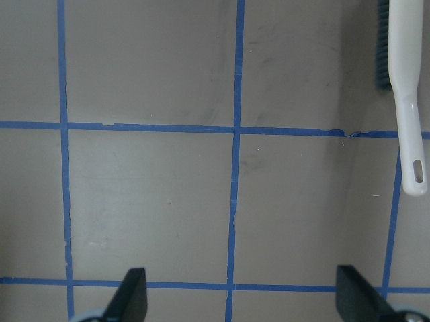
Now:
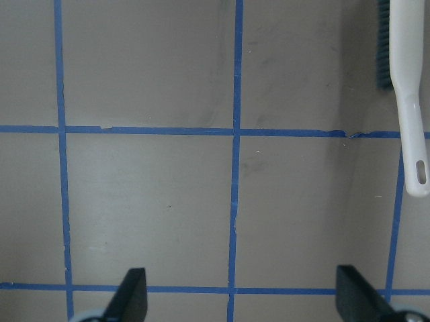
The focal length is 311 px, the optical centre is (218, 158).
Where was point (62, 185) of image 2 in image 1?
[63, 181]
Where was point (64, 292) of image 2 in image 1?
[65, 287]
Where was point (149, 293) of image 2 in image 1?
[149, 289]
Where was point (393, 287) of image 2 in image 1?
[389, 285]
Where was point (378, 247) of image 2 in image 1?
[375, 246]
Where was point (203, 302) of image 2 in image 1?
[202, 298]
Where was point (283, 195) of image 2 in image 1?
[282, 193]
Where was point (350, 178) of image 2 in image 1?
[348, 177]
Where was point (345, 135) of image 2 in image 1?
[344, 135]
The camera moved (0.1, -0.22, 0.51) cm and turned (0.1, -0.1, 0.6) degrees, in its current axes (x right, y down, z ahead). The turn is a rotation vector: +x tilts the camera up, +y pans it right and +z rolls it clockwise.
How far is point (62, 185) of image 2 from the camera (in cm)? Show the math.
Same point in image 1: (63, 181)
Lens distortion: small
Corrected for the turn = (63, 181) rotated by (-0.1, 0.1, -0.6) degrees = (64, 183)
Shift in x = 64 − 62 = 2 px, too small to triangulate
Depth by eye ≈ 44.7 cm
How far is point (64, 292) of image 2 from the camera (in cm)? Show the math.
Same point in image 1: (65, 287)
Lens distortion: small
Corrected for the turn = (65, 287) rotated by (-0.1, 0.1, -0.6) degrees = (67, 289)
Shift in x = 67 − 64 = 3 px, too small to triangulate
Depth by eye ≈ 47.2 cm
